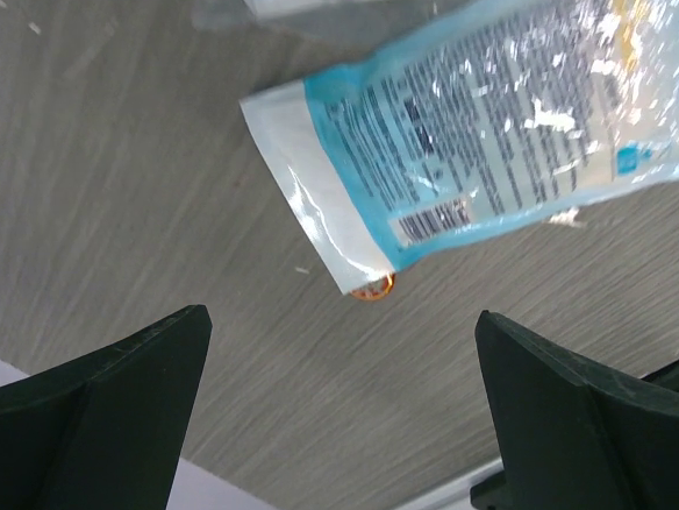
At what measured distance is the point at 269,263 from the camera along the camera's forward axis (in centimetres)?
22.8

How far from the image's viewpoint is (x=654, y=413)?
0.063m

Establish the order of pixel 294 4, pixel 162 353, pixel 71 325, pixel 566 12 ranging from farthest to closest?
pixel 71 325, pixel 294 4, pixel 566 12, pixel 162 353

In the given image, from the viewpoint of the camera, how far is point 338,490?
1.100 ft

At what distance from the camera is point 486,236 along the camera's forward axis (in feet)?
0.631

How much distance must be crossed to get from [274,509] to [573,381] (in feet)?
1.232

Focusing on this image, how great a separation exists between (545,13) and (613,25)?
0.069 ft

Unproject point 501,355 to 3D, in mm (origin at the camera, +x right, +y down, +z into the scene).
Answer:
(45, 28, 123)

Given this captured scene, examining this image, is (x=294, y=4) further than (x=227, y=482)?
No

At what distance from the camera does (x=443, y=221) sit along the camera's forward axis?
18.7 cm

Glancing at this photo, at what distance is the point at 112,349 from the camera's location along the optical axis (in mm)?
102

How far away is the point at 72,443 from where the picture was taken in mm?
76

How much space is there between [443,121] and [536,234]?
2.75 inches

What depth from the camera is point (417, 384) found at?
10.11 inches

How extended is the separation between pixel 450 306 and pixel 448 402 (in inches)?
2.80

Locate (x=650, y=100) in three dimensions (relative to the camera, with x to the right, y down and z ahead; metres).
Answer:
(0.103, -0.051, 0.148)

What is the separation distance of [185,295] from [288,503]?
0.211 m

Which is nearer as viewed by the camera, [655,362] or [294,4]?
[294,4]

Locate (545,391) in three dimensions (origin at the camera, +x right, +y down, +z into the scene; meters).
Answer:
(0.044, 0.029, 0.096)

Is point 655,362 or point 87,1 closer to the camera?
point 87,1

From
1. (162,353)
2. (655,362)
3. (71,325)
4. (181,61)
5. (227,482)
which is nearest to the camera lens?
(162,353)

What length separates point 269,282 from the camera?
0.235 m

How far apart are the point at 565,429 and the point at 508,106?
0.108 m
